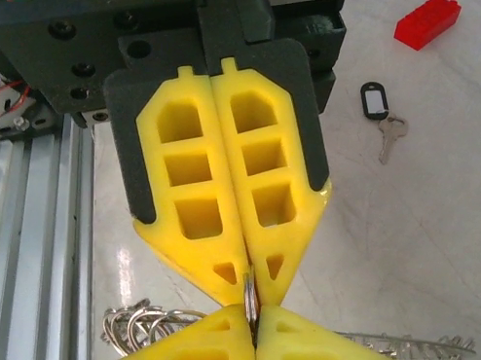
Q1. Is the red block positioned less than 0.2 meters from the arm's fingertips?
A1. Nope.

